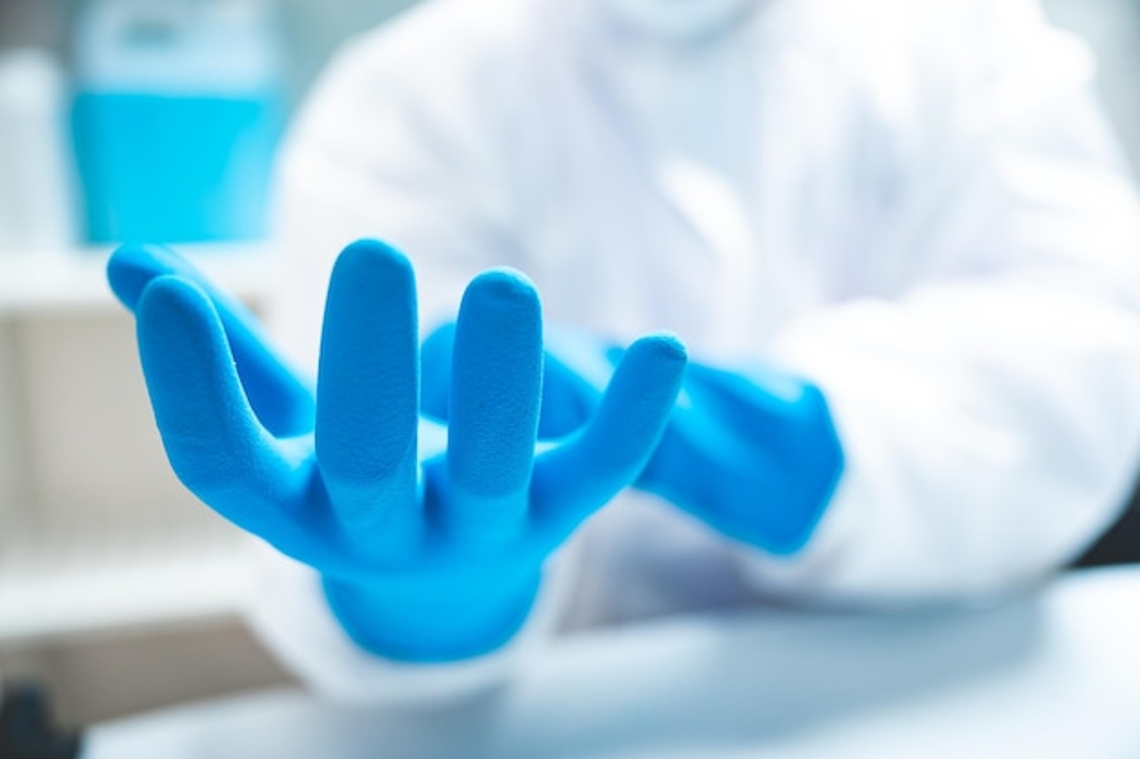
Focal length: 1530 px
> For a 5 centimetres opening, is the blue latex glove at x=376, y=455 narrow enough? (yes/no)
no
